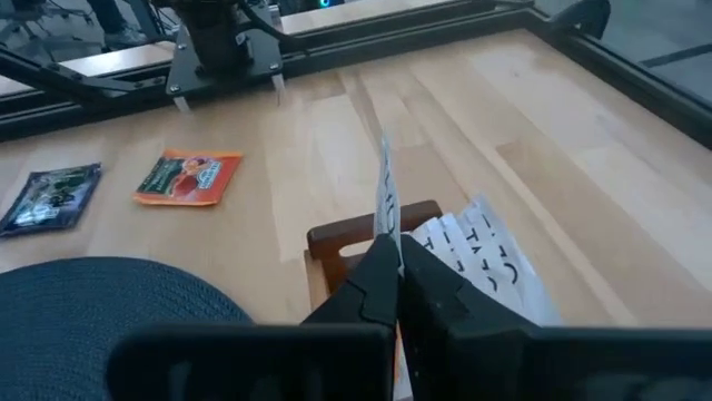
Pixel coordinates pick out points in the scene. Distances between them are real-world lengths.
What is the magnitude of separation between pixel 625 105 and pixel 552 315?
292mm

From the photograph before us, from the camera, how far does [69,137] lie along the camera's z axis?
379 millimetres

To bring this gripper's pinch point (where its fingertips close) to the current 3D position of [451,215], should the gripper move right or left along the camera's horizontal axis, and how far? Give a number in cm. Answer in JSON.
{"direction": "right", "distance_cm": 3.4}

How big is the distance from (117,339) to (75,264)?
0.268 ft

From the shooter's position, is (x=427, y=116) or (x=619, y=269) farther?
(x=427, y=116)

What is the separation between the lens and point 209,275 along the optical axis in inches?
9.64

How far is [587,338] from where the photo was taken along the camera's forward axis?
0.04m

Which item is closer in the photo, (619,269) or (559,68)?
(619,269)

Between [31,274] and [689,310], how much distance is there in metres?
0.42

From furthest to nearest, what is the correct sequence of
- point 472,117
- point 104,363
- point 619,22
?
point 619,22 → point 472,117 → point 104,363

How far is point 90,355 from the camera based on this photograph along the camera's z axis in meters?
0.21

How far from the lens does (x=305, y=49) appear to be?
0.43m

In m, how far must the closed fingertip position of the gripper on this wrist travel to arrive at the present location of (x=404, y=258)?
0.02

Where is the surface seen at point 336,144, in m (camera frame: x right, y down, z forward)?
(-0.018, -0.049, 0.328)

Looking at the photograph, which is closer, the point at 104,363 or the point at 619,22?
the point at 104,363

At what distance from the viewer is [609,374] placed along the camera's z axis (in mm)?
36

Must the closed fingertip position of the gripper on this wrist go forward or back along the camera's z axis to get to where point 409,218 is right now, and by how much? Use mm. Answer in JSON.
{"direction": "forward", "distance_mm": 72}

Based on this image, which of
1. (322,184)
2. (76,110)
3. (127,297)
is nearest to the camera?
(127,297)

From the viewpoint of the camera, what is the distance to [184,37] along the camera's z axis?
0.46m

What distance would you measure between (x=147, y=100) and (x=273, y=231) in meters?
0.25

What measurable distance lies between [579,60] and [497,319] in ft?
1.35

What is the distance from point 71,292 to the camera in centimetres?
24.2

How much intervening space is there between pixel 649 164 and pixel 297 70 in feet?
1.13

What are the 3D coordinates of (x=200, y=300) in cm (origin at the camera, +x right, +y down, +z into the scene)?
(-9.9, 6.4, 22.9)

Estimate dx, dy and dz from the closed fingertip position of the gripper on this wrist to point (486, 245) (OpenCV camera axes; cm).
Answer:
(4.3, 0.1, 4.0)

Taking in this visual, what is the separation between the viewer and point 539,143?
30.3 cm

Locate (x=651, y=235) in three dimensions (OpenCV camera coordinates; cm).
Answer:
(19.2, 2.4, 23.3)
